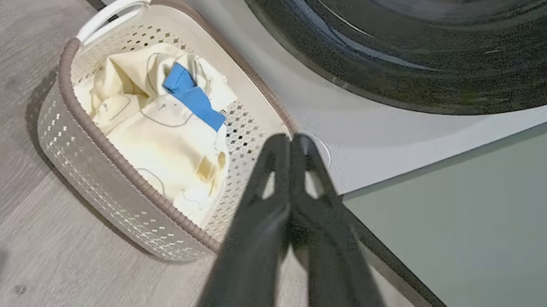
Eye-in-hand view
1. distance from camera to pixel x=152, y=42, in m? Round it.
approx. 0.52 metres
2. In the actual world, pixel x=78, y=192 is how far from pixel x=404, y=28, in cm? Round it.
approx. 41 centimetres
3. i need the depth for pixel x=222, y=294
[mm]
approx. 68 millimetres
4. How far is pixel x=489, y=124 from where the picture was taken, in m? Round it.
approx. 0.50 metres
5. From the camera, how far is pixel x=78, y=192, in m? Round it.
approx. 0.50 metres
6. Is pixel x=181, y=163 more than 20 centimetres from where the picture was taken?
yes
